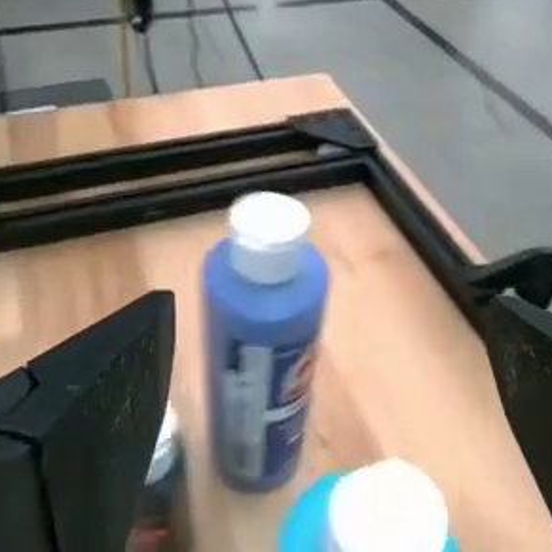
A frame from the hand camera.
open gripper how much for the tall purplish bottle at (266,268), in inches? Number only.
1.7
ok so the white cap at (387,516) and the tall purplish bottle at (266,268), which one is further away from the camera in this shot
tall purplish bottle
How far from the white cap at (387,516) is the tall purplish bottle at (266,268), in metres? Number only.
0.096
